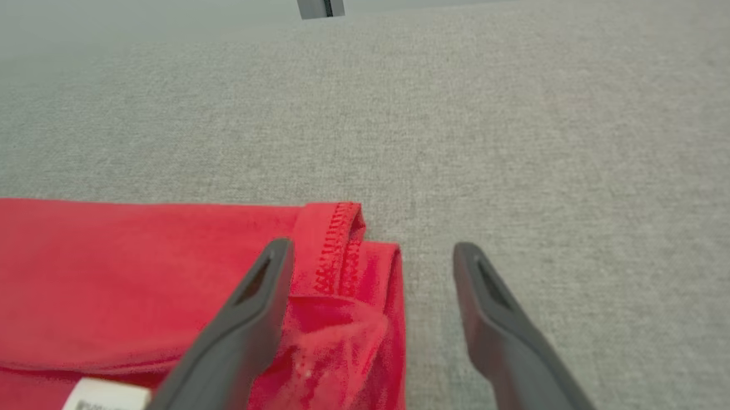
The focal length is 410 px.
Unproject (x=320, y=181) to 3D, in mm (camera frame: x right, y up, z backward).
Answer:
(-18, 9, -168)

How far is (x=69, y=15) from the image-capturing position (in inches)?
24.62

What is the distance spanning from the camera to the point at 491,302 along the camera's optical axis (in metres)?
0.08

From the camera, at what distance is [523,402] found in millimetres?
65

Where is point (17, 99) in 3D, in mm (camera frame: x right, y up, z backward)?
(-229, 70, -271)

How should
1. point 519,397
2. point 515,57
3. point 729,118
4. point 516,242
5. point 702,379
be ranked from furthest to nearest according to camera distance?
point 515,57, point 729,118, point 516,242, point 702,379, point 519,397

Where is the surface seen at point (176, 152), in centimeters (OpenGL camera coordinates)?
(-8.9, 2.5, -19.5)

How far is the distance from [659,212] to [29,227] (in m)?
0.24

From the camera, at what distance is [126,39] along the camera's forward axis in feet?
2.10

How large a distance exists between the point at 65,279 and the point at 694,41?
1.040 feet

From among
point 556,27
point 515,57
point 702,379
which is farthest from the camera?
point 556,27

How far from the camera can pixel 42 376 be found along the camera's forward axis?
4.74 inches

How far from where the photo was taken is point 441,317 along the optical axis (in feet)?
0.40

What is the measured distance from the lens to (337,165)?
17.3cm

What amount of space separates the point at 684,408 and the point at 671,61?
0.594 ft

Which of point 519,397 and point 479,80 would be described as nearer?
point 519,397

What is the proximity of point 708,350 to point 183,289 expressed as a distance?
157mm

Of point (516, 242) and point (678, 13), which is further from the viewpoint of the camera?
point (678, 13)

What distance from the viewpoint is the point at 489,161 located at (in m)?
0.16

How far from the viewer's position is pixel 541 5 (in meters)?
0.27

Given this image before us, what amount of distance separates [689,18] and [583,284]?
0.22 m

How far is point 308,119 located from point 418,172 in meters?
0.07
